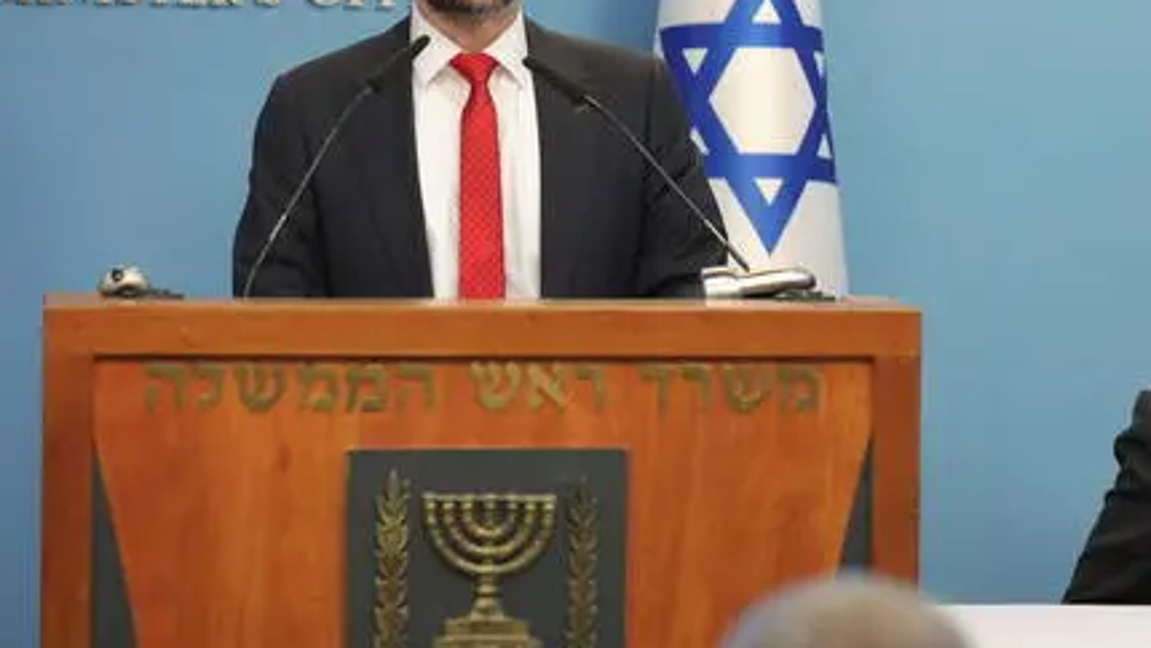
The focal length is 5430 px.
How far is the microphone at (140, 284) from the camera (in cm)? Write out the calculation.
Edge pixels: (99, 294), (183, 295)
Real span across the line of sight ≈ 8.1 cm
Apparent span = √((183 - 99)² + (295 - 294)²) = 84 px
Distance = focal length × real span / apparent span = 5430 × 8.1 / 84 = 523.6 cm
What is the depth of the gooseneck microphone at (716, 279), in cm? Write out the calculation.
Edge pixels: (530, 58), (826, 299)
Real span across the line of sight ≈ 38.9 cm
Apparent span = √((826 - 530)² + (299 - 58)²) = 382 px
Distance = focal length × real span / apparent span = 5430 × 38.9 / 382 = 553.0 cm
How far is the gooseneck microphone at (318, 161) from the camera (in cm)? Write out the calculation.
Edge pixels: (416, 38), (236, 296)
Real span across the line of sight ≈ 37.0 cm
Apparent span = √((416 - 236)² + (296 - 38)²) = 315 px
Distance = focal length × real span / apparent span = 5430 × 37.0 / 315 = 637.8 cm
